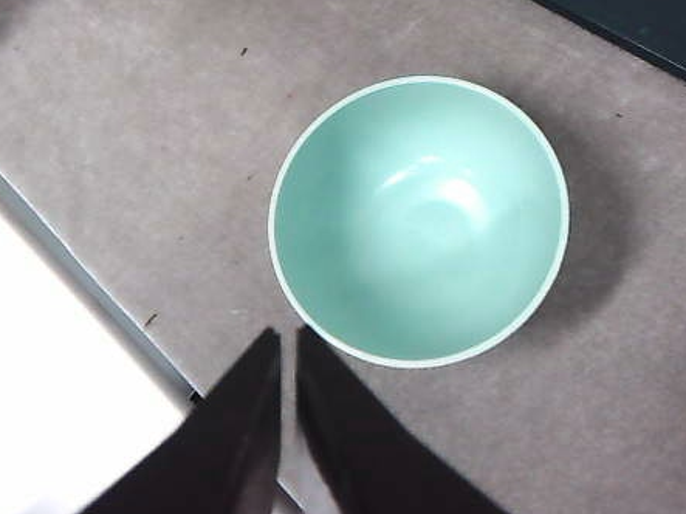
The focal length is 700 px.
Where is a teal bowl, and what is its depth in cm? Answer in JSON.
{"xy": [418, 208], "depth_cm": 33.0}
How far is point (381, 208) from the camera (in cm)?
33.1
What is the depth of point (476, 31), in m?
0.352
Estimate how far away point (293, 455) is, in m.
0.325
